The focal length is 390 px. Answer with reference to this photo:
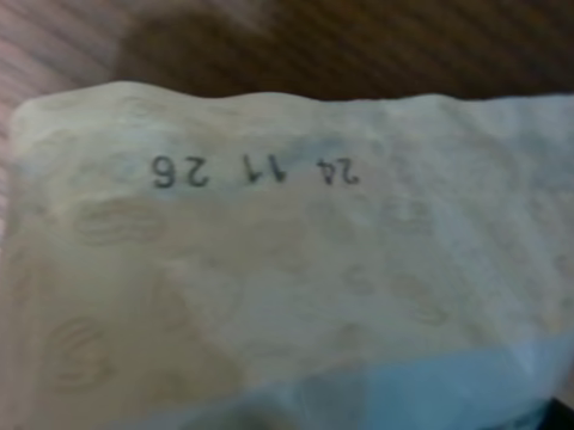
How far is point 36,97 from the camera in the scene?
0.076 metres

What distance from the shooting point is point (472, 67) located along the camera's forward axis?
7.9 cm

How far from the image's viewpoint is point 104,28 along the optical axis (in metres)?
0.072

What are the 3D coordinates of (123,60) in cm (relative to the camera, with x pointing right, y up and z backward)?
(-3.2, 3.0, -7.4)

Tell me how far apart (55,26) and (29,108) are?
17 millimetres

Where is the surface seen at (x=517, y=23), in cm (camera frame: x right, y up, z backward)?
(4.4, 3.7, -7.6)

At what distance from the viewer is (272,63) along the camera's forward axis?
7.6 centimetres

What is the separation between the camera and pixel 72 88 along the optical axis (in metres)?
0.076

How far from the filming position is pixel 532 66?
0.079 m

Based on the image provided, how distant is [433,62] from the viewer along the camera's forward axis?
3.07 inches

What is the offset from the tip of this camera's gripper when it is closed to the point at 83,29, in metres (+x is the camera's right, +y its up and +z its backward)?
(-0.033, 0.070, 0.023)

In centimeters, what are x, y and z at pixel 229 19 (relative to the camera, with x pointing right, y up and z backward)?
(-1.1, 3.7, -7.3)

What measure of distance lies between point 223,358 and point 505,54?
78 millimetres

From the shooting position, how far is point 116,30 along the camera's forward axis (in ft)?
0.237

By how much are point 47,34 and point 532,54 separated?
95 millimetres

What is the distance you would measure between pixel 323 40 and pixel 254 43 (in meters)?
0.013

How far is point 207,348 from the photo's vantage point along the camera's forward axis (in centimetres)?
6.1

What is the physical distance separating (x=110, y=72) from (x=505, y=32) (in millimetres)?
77

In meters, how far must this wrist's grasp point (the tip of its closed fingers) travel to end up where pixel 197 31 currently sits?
0.073

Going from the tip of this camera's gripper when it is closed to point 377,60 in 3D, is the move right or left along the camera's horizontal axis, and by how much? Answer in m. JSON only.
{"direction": "right", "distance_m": 0.024}
